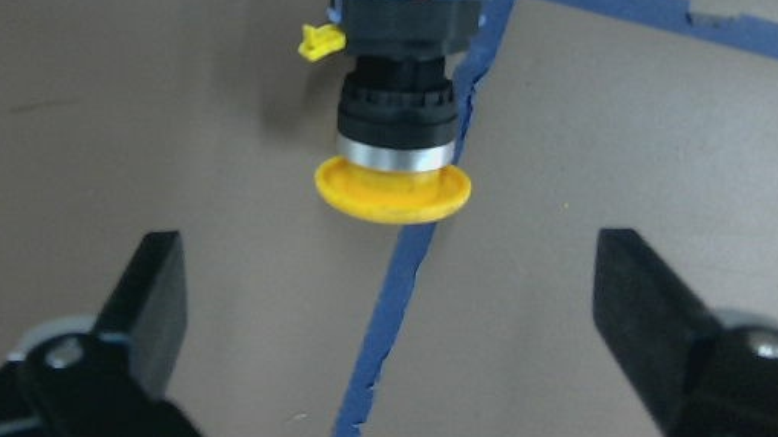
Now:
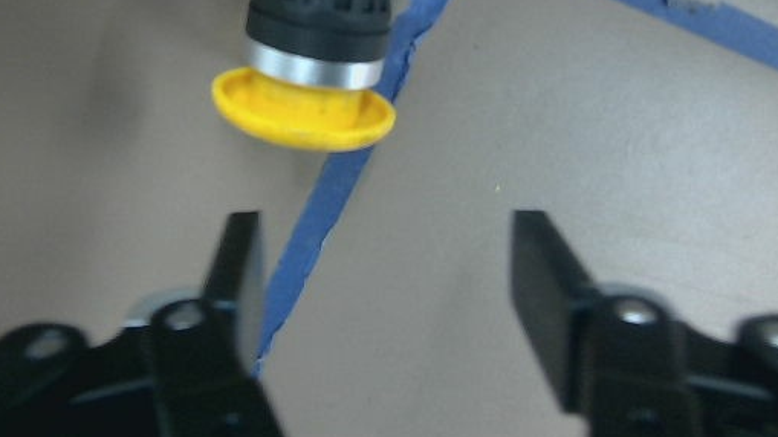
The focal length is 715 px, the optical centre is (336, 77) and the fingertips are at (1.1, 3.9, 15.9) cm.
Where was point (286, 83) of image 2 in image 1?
[378, 170]
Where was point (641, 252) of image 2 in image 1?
[707, 248]
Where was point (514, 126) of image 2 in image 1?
[572, 148]
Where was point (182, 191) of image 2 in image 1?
[290, 261]
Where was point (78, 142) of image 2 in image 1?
[203, 230]
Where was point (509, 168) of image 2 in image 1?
[574, 186]
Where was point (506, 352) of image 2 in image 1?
[589, 356]
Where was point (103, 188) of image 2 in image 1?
[225, 267]
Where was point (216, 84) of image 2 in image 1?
[318, 176]
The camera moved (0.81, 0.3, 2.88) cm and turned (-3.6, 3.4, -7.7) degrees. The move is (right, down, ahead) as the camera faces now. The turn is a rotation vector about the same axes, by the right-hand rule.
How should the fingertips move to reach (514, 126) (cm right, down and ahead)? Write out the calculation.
Match in image 1: (572, 148)
Lens distortion: small
Without the rotation = (572, 148) rotated by (3.6, -3.4, 7.7) degrees = (516, 130)
Shift in y = 130 - 126 = 4 px, too small to triangulate
Estimated depth ~ 19.0 cm
Right of the camera = (x - centre x) * depth / focal length = (514 - 336) * 19.0 / 715 = 4.7 cm
Down from the camera = (y - centre y) * depth / focal length = (126 - 77) * 19.0 / 715 = 1.3 cm
Offset = (right, down, depth) - fingertips = (4.7, 1.3, 19.0) - (1.1, 3.9, 15.9) = (3.6, -2.6, 3.1) cm
Is that point where the fingertips would close? no
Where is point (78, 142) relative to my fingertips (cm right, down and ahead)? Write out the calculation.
Match in image 1: (203, 230)
Lens distortion: small
Without the rotation = (203, 230) rotated by (3.6, -3.4, 7.7) degrees = (144, 163)
Shift in x = 144 - 78 = 66 px
Pixels from centre = 144 - 336 = -192 px
Depth = (focal length * move right - pixels from centre * move ahead) / shift = (715 * 0.81 - (-192) * 2.88) / 66 = (579.15 - (-552.96)) / 66 = 1132.11 / 66 = 17.2 cm
Right of the camera = (x - centre x) * depth / focal length = (78 - 336) * 17.2 / 715 = -6.2 cm
Down from the camera = (y - centre y) * depth / focal length = (142 - 77) * 17.2 / 715 = 1.6 cm
Offset = (right, down, depth) - fingertips = (-6.2, 1.6, 17.2) - (1.1, 3.9, 15.9) = (-7.3, -2.3, 1.3) cm
Is that point where the fingertips would close? no
